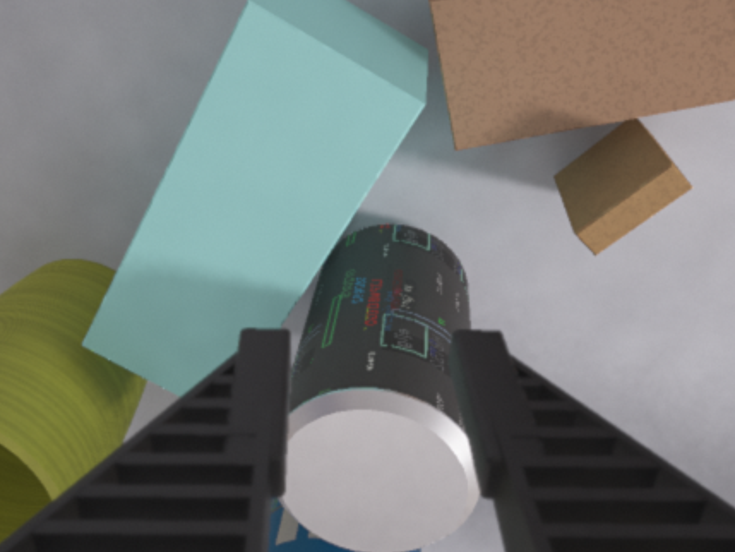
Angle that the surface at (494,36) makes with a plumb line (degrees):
90
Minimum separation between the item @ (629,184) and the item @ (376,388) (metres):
0.050
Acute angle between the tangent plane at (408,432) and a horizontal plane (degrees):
0
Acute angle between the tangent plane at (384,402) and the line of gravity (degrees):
45
